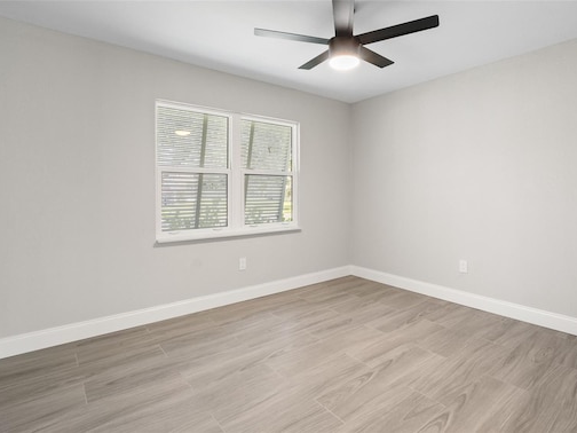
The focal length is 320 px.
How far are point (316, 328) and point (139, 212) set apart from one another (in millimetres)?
1993

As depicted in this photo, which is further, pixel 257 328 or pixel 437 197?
pixel 437 197

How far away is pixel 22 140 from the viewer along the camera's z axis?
2.67m

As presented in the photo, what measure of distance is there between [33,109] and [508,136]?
4208mm

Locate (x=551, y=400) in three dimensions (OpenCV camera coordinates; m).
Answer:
(1.57, 1.10, 1.76)

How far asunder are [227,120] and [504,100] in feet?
9.71

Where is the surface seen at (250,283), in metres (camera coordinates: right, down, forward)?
(-0.44, 0.80, 3.84)

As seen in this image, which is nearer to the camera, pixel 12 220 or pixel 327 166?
pixel 12 220

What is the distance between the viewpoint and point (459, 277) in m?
3.44

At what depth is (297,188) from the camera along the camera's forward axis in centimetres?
428

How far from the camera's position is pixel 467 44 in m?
2.72

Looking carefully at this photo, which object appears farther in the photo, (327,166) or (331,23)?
(327,166)

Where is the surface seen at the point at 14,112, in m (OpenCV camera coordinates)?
(-2.08, -0.79, 2.64)

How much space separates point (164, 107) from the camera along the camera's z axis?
3.35 meters

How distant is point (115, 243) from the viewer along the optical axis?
10.0ft

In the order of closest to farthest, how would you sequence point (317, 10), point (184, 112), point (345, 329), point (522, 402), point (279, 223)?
point (522, 402) < point (317, 10) < point (345, 329) < point (184, 112) < point (279, 223)

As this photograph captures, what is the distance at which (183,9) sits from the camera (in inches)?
95.8

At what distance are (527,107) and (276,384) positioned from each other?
3.28 meters

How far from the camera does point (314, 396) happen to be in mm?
1931

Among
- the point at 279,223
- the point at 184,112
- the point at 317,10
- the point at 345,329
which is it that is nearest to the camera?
the point at 317,10

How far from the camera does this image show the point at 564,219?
262 centimetres

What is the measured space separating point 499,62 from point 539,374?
2861 mm

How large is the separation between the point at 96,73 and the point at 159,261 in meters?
1.76
